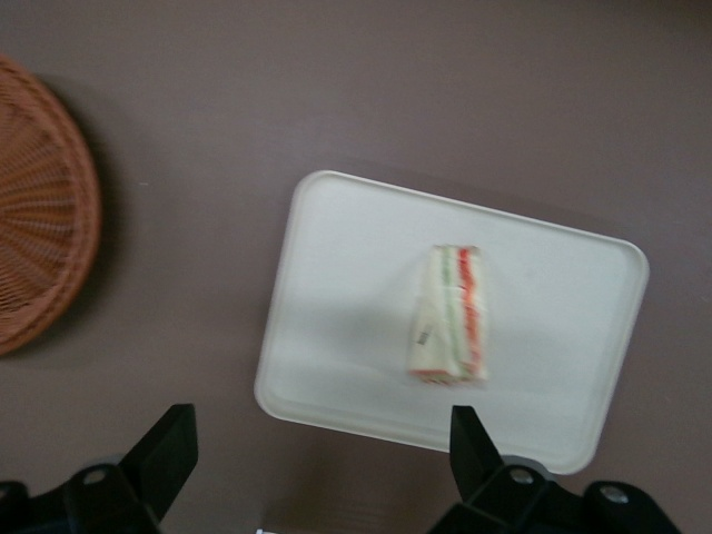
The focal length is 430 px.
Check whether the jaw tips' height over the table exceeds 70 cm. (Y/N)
N.

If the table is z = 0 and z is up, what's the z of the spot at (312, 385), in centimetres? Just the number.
0.0

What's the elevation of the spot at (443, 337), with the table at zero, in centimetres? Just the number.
2.0

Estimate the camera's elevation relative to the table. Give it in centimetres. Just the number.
45.2

